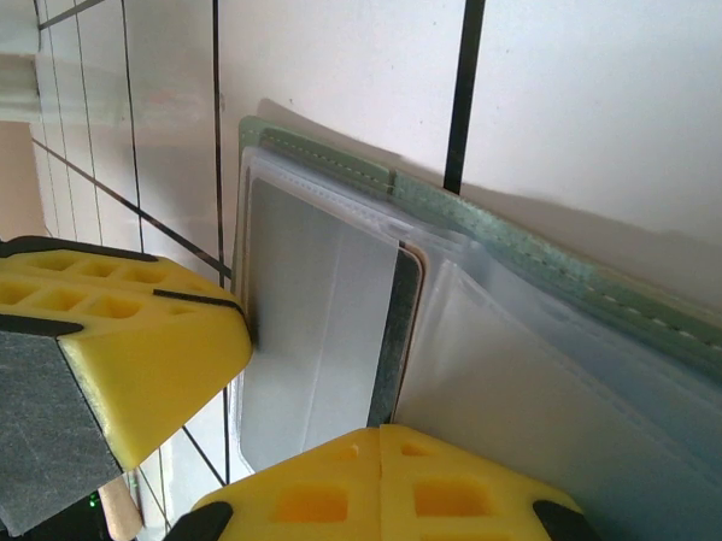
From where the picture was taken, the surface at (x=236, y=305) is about 12.5 centimeters away.
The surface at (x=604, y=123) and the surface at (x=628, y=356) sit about 3.1 centimeters from each other.
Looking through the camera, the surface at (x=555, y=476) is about 7.5 centimeters away.
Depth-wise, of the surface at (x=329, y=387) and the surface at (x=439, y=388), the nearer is the surface at (x=439, y=388).
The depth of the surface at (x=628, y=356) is 6.3 centimeters.
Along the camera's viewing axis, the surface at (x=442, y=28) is 8.0 centimeters out.
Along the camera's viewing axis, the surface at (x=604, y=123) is 6.2 centimeters out.
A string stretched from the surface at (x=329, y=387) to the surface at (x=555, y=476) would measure 5.7 centimeters.
